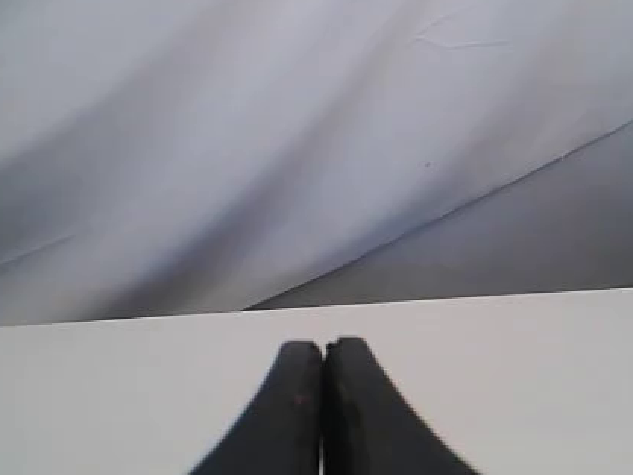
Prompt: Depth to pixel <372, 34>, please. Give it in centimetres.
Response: 90.8

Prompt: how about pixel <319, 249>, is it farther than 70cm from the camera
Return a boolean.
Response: true

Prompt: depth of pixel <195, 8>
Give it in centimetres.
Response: 88.1

